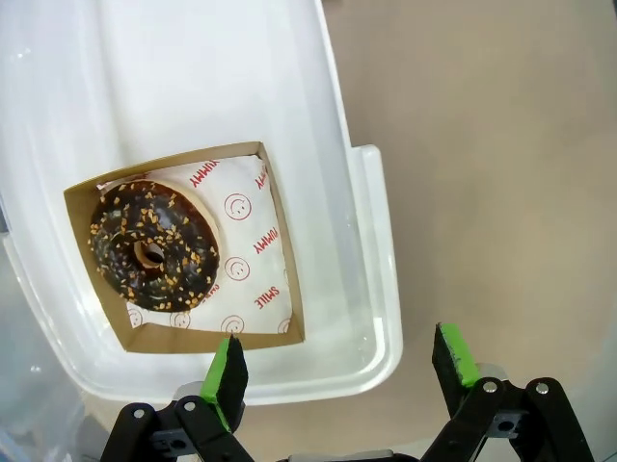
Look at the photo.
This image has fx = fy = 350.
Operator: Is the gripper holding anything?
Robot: No, the gripper is open with nothing between its fingers.
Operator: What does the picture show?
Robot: A chocolate-covered donut with chopped topping sits on printed paper in a cardboard tray inside a white plastic bin, with an open gripper at the bottom of the view.
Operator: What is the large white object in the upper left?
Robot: It is a white plastic bin or tray.
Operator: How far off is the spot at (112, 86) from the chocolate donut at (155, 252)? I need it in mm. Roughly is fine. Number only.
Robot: 118
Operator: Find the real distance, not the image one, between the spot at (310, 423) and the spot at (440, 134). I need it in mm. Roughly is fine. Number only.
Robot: 274
